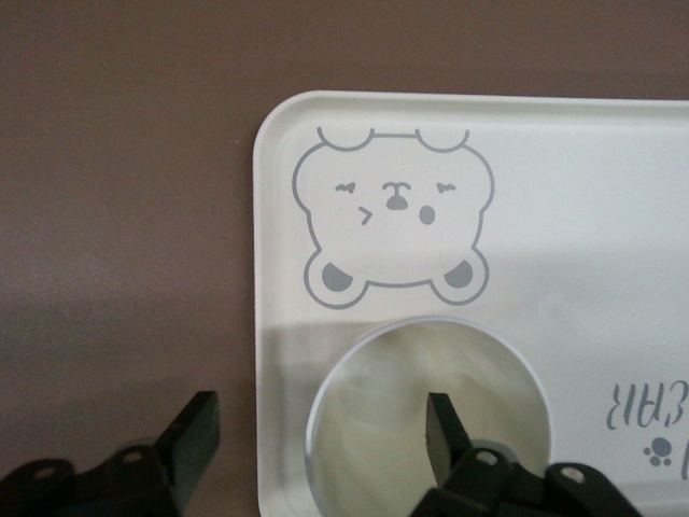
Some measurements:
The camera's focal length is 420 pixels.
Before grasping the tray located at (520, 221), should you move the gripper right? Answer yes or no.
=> Yes
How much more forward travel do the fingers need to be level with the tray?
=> 0.060 metres
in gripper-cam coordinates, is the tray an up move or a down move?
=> Up
